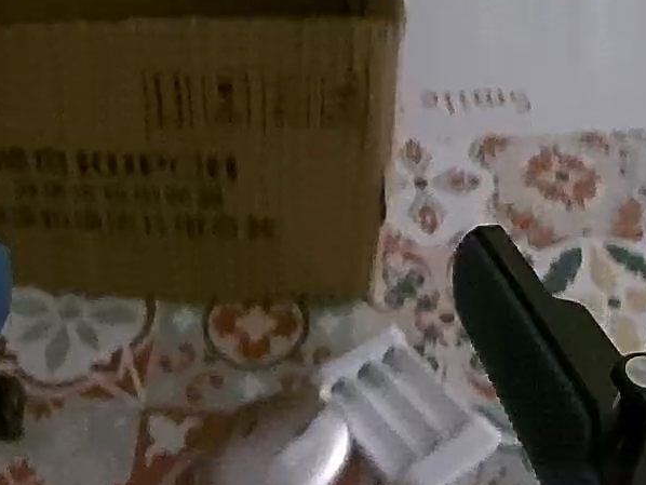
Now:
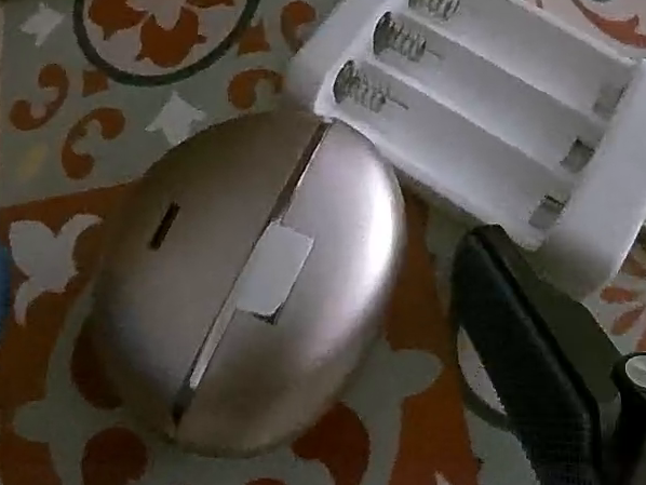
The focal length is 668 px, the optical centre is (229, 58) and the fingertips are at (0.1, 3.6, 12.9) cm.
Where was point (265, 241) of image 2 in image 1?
[286, 449]
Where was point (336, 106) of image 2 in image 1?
[330, 395]
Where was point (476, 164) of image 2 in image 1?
[385, 441]
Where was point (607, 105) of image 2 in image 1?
[453, 432]
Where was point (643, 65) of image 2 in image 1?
[474, 418]
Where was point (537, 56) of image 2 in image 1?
[431, 402]
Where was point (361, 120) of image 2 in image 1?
[340, 404]
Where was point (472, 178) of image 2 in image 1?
[380, 446]
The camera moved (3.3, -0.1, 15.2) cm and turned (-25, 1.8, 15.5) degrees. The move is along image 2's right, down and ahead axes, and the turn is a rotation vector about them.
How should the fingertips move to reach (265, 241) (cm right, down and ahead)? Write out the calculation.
Same point in image 1: (286, 449)
Lens distortion: too large to triangulate
Estimated depth ≈ 9.9 cm
Right of the camera = (x - centre x) * depth / focal length = (265 - 229) * 9.9 / 668 = 0.5 cm
Down from the camera = (y - centre y) * depth / focal length = (241 - 58) * 9.9 / 668 = 2.7 cm
From the fingertips = (right, down, depth) - fingertips = (0.5, 2.7, 9.9) - (0.1, 3.6, 12.9) = (0.4, -0.9, -3.0) cm
If I closed now, would that point be between the fingertips? maybe
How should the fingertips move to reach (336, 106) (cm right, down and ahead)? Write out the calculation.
Same point in image 1: (330, 395)
Lens distortion: too large to triangulate
Estimated depth ≈ 12.7 cm
Right of the camera = (x - centre x) * depth / focal length = (336 - 229) * 12.7 / 668 = 2.0 cm
Down from the camera = (y - centre y) * depth / focal length = (106 - 58) * 12.7 / 668 = 0.9 cm
From the fingertips = (right, down, depth) - fingertips = (2.0, 0.9, 12.7) - (0.1, 3.6, 12.9) = (1.9, -2.7, -0.2) cm
If I closed now, would that point be between the fingertips? no
